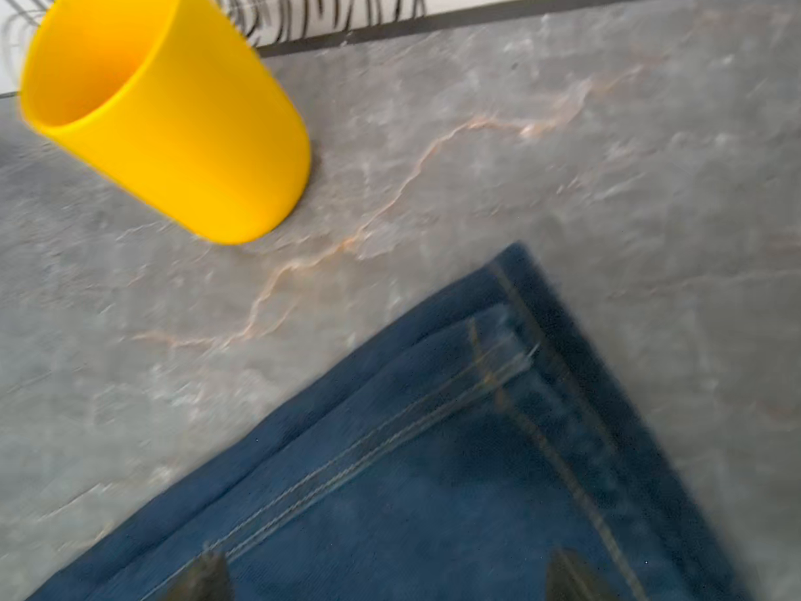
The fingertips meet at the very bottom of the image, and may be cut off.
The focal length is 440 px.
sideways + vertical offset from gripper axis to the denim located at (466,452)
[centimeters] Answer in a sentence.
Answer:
The alignment correction needed for the denim located at (466,452) in gripper coordinates is 2.9 cm to the right and 3.0 cm down.
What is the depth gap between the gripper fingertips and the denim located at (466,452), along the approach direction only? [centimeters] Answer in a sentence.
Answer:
Depth-wise, along the approach, the denim located at (466,452) lies in front of the fingers by 7.0 cm.
